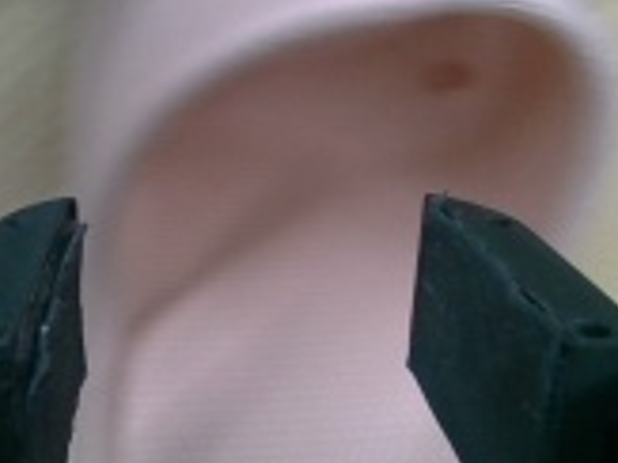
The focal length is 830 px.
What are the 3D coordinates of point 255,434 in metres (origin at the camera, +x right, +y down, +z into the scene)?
(-0.012, 0.042, 0.173)

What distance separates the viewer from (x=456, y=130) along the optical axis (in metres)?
0.194

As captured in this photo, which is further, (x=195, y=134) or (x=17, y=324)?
(x=195, y=134)

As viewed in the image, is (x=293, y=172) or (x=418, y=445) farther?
(x=293, y=172)

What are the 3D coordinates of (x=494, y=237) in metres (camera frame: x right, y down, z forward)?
(0.019, 0.001, 0.093)

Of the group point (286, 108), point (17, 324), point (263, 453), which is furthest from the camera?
point (286, 108)

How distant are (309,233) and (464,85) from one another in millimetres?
47

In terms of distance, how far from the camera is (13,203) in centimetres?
19.0

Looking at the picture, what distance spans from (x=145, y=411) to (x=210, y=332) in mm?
22

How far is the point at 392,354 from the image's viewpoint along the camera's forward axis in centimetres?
18.3

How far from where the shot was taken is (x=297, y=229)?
19.3cm

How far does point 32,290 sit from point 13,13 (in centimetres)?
16.1

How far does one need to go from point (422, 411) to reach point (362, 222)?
45 mm

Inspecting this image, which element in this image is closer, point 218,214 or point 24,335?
point 24,335

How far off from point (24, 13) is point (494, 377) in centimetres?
17.5

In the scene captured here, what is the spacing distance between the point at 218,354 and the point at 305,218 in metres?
0.038

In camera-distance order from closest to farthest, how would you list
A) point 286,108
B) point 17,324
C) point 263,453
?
point 17,324 < point 263,453 < point 286,108

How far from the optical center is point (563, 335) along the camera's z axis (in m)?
0.076

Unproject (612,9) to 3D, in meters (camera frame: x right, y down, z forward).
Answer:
(0.077, -0.057, 0.227)

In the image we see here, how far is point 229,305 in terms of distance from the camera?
0.184 metres

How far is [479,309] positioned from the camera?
0.295 ft

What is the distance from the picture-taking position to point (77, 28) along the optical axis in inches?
8.39

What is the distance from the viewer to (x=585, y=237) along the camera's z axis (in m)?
0.197
